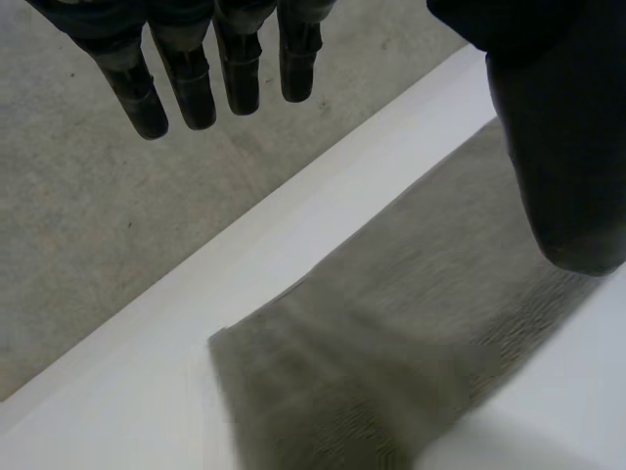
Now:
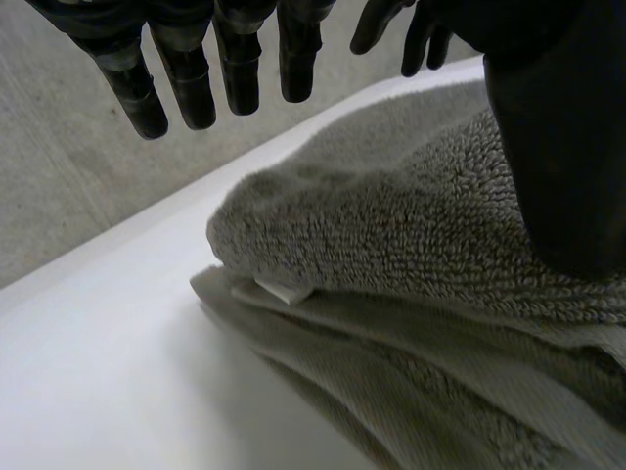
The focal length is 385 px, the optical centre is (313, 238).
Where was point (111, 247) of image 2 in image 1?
[281, 209]
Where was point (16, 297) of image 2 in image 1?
[216, 254]
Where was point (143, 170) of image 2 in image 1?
[284, 147]
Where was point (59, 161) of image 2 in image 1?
[224, 144]
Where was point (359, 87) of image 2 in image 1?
[453, 50]
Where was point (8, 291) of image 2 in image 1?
[203, 252]
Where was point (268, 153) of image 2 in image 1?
[388, 119]
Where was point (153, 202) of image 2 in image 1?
[293, 173]
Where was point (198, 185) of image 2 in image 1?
[331, 154]
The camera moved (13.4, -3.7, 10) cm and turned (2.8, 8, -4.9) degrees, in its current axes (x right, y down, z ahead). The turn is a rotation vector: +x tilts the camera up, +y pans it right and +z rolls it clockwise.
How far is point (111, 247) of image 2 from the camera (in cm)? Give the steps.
Same point in image 1: (281, 209)
Lens distortion: small
With the camera's turn undone = (281, 209) rotated by (-2.8, -8, 4.9) degrees = (228, 222)
Parallax in x = 228 - 111 = 117 px
Pixels from centre = 228 - 313 = -85 px
Depth = (focal length * move right - pixels from centre * move ahead) / parallax = (385 * 13.4 - (-85) * 10) / 117 = (5159 - (-850)) / 117 = 6009 / 117 = 51.4 cm
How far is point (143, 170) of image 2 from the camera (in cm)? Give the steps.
Same point in image 1: (284, 147)
Lens distortion: small
With the camera's turn undone = (284, 147) rotated by (-2.8, -8, 4.9) degrees = (237, 161)
Parallax in x = 237 - 143 = 94 px
Pixels from centre = 237 - 313 = -76 px
Depth = (focal length * move right - pixels from centre * move ahead) / parallax = (385 * 13.4 - (-76) * 10) / 94 = (5159 - (-760)) / 94 = 5919 / 94 = 63.0 cm
